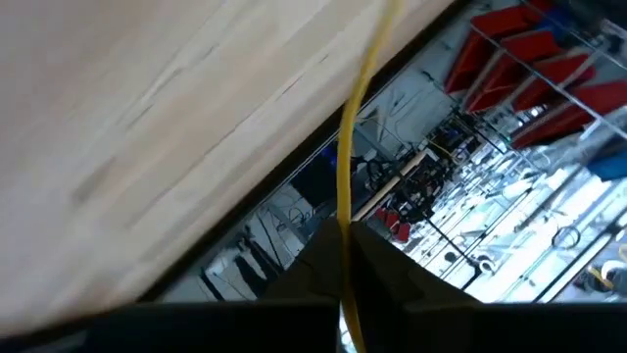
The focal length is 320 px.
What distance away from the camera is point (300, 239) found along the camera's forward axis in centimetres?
269.6

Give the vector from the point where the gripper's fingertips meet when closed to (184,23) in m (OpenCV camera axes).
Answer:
(-0.079, -0.099, 0.055)

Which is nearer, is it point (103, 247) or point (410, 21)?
point (103, 247)

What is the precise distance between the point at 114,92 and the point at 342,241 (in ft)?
0.494

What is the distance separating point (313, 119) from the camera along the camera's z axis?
0.378 metres

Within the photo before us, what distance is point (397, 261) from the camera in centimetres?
7.5

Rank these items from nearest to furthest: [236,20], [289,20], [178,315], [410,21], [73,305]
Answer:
[178,315]
[236,20]
[289,20]
[73,305]
[410,21]

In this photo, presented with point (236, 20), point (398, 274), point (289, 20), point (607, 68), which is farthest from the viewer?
point (607, 68)

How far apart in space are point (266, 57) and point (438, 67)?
3689 millimetres

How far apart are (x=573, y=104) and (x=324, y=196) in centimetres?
203.2

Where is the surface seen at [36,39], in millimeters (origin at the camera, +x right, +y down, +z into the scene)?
(-110, -54, 124)

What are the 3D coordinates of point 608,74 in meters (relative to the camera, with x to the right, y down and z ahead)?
(2.229, -0.790, 2.397)

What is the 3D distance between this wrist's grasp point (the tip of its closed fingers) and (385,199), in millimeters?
2310

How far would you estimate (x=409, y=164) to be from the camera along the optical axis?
2.262 meters

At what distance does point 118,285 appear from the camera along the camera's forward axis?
0.341m

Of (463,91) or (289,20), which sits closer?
(289,20)

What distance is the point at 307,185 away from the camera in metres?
2.495

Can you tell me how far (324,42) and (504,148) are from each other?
375.4cm

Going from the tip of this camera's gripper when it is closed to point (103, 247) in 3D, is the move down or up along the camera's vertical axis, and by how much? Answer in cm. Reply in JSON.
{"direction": "down", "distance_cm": 4.0}

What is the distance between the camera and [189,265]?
411mm

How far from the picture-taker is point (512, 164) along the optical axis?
3399mm

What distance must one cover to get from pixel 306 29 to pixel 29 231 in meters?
0.229

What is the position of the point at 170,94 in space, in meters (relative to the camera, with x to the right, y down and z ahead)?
(-0.089, -0.051, 0.194)

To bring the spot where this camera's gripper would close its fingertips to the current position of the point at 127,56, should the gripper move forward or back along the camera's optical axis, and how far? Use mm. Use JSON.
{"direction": "forward", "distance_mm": 47}

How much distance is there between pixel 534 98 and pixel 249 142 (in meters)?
3.115

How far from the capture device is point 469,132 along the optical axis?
3525 mm
